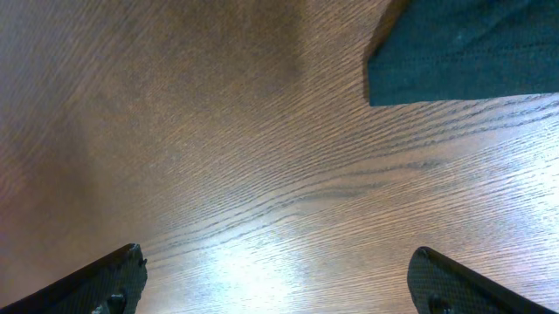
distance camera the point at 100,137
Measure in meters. 0.257
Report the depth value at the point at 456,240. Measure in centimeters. 18.2
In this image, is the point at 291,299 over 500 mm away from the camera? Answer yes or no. No.
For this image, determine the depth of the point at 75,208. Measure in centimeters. 32.7
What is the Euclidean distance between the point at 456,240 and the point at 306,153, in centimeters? 11.2
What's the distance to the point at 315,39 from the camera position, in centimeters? 15.9
